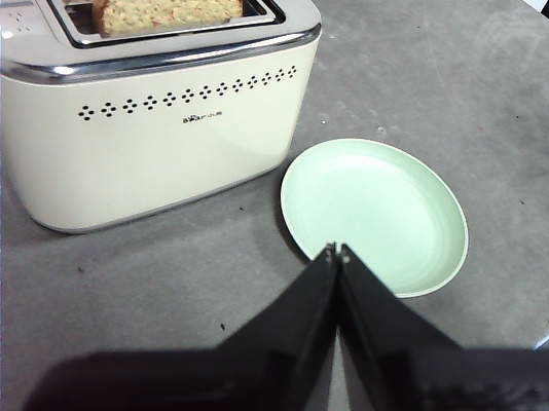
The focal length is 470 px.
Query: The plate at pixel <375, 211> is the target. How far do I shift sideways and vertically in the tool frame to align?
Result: 43 millimeters right and 154 millimeters down
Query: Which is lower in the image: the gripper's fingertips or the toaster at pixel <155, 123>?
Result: The gripper's fingertips
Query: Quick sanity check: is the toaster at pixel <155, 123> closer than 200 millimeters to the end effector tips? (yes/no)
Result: No
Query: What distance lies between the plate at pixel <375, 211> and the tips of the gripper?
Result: 379 millimeters
